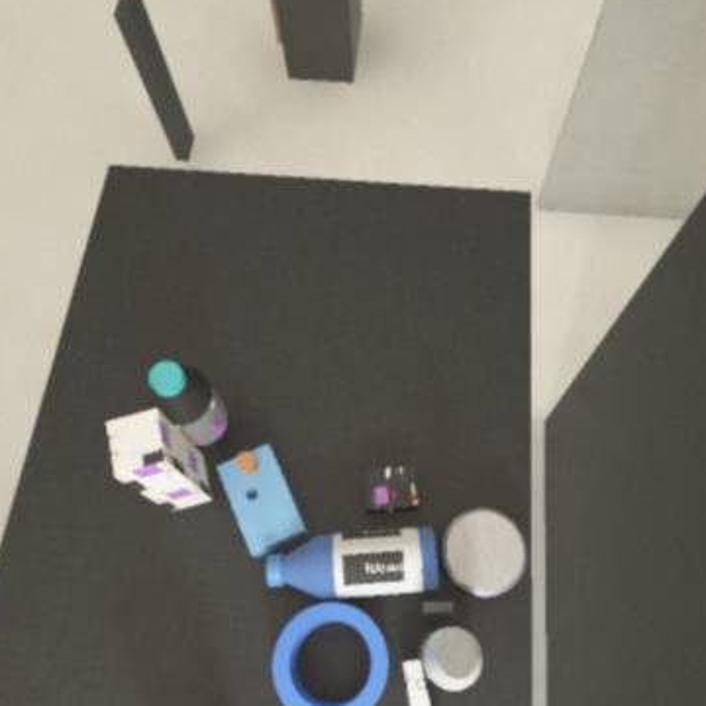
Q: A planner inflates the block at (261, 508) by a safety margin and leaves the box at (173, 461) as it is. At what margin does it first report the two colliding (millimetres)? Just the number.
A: 17
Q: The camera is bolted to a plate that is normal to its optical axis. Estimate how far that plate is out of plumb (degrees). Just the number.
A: 66
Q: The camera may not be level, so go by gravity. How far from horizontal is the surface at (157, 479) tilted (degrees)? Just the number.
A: 90
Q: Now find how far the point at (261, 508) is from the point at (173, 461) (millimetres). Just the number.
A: 127
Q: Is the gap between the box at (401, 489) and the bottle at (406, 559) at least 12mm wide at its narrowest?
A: Yes.
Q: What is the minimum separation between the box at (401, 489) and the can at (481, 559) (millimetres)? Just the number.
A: 36
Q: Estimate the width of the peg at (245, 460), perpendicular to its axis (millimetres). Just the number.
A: 18
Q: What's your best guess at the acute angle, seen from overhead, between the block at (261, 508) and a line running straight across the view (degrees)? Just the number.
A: 66
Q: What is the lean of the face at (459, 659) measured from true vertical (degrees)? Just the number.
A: 90
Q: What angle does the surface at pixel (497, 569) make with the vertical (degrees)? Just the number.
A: 90
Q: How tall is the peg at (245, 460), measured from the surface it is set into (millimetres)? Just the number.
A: 28
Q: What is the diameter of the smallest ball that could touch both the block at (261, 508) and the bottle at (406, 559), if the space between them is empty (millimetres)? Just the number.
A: 10
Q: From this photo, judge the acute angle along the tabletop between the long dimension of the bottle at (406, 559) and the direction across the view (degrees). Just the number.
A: 3
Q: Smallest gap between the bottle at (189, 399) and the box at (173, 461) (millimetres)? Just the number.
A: 8
